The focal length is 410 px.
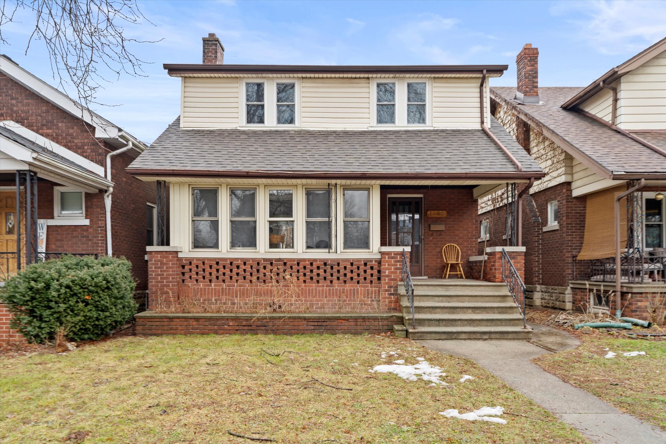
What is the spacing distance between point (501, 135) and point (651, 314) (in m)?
5.22

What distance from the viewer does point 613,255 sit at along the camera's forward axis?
9484mm

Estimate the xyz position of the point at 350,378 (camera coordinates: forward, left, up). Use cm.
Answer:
(535, -23, -202)

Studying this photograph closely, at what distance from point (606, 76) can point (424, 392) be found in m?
10.3

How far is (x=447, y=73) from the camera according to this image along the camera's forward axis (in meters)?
10.7

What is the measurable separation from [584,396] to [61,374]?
6572mm

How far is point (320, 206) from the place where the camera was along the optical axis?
30.9 ft

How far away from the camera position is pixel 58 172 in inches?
347

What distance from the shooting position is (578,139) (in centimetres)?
1063

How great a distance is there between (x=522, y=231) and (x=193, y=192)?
10345 millimetres

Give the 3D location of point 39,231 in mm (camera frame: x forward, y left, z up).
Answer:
(10047, 7146, -237)

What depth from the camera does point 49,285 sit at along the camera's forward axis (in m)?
6.98

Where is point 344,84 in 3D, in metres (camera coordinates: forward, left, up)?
(10.86, -0.31, 3.61)

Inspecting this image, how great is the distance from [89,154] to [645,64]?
14525 mm

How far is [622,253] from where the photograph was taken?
9430 millimetres

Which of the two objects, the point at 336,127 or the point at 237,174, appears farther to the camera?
the point at 336,127

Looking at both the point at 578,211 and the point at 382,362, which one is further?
the point at 578,211

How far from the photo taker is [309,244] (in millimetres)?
9383

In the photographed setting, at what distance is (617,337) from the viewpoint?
7.91 metres

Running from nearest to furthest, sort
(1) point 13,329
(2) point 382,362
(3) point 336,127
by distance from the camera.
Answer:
1. (2) point 382,362
2. (1) point 13,329
3. (3) point 336,127

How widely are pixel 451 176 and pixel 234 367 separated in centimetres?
584

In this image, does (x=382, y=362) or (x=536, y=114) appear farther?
(x=536, y=114)

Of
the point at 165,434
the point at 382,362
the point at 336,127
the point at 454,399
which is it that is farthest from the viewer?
the point at 336,127
